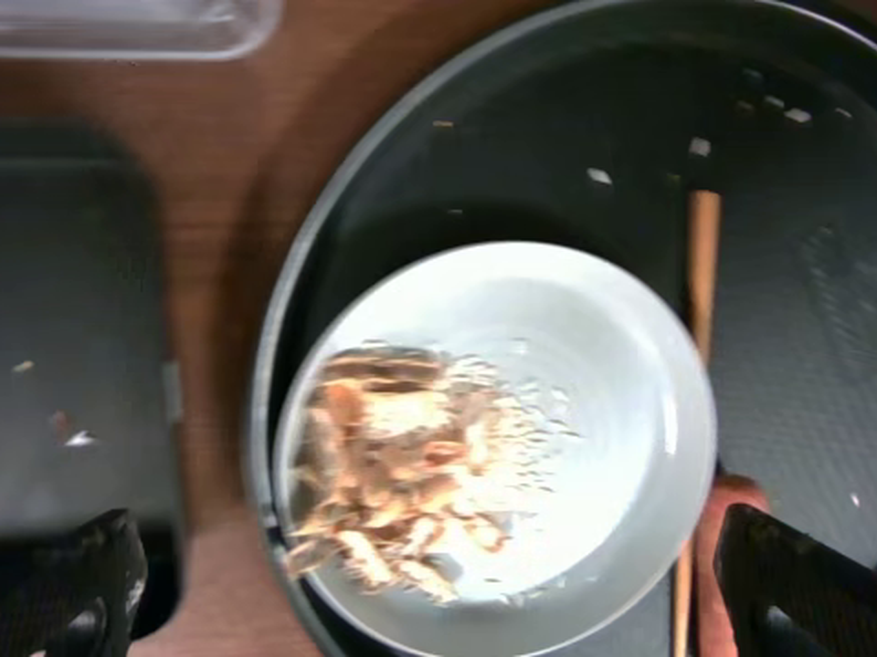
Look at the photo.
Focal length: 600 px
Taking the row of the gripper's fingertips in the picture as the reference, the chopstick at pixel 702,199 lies above it.
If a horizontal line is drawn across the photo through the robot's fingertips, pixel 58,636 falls below it.
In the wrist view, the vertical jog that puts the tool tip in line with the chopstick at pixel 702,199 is 10 millimetres up.
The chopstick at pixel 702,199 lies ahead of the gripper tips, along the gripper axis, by 187 millimetres.
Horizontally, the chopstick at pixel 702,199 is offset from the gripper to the right.
